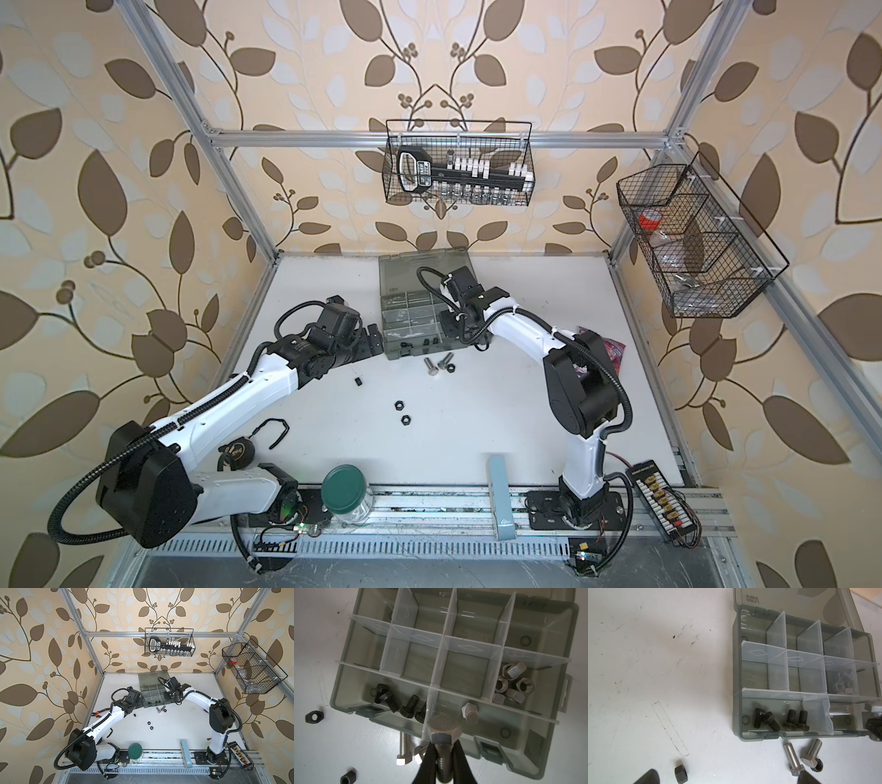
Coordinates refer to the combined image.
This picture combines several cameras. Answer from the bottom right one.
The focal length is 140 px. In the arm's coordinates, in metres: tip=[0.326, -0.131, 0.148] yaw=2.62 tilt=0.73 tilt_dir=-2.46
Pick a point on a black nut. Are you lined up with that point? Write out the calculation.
Black nut: pixel (681, 775)
Where the gripper would land, going straight down: (702, 750)
Gap right in the image: about -0.030 m
Gap up in the image: about -0.026 m
Image right, in the arm's axes = (cos(yaw), sin(yaw)) = (cos(2.62), sin(2.62)) = (-0.867, 0.498)
Image up, in the arm's axes = (-sin(yaw), cos(yaw)) = (-0.498, -0.867)
Move = gap right * image right + gap up * image up = -0.030 * (-0.867, 0.498) + (-0.026) * (-0.498, -0.867) = (0.039, 0.008) m
Goal = tip + move = (0.326, -0.131) + (0.039, 0.008) = (0.365, -0.123) m
Length of the move = sqrt(0.039^2 + 0.008^2) = 0.040 m
Lined up (within 0.02 m)? 0.040 >= 0.02, so no
